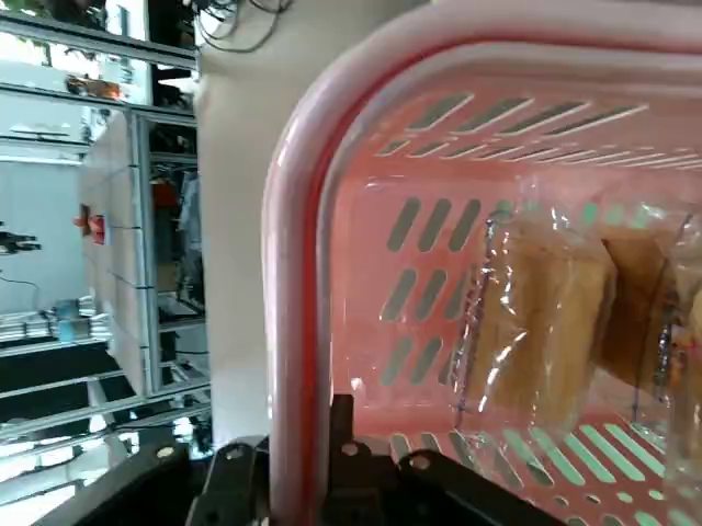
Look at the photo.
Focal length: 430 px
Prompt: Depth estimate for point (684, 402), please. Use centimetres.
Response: 22.7 cm

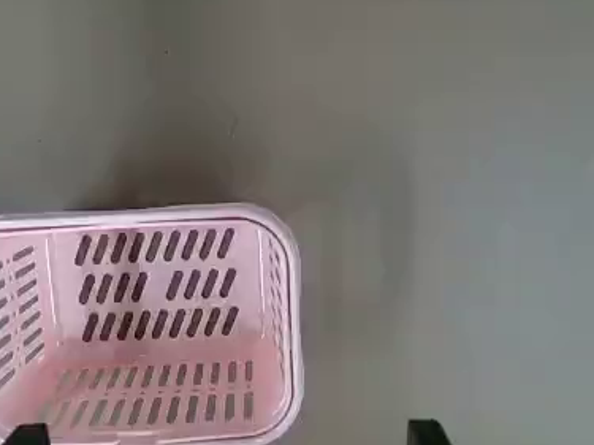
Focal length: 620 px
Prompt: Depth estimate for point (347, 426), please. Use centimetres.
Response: 66.1 cm

